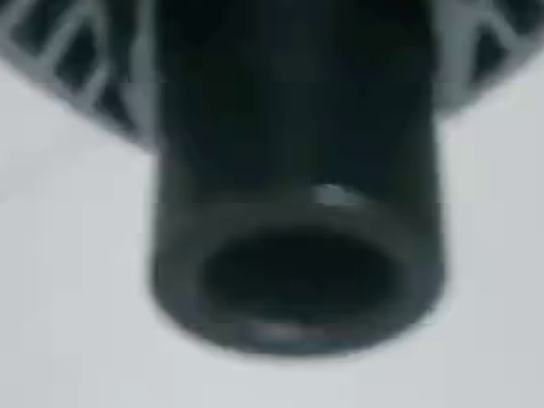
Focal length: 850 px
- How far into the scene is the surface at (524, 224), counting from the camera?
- 11.5 inches
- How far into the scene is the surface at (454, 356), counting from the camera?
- 11.4 inches
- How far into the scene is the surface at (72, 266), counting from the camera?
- 10.1 inches
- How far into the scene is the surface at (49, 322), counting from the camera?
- 10.1 inches
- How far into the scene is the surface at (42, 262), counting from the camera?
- 10.0 inches
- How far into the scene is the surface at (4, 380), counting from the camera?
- 10.0 inches
